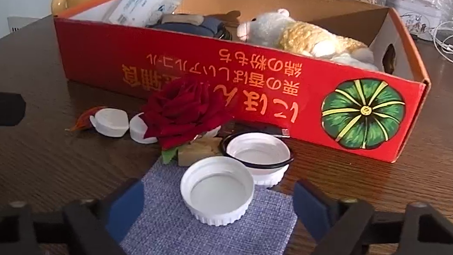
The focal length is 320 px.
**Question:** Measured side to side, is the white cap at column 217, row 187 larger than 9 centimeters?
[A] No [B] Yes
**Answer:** A

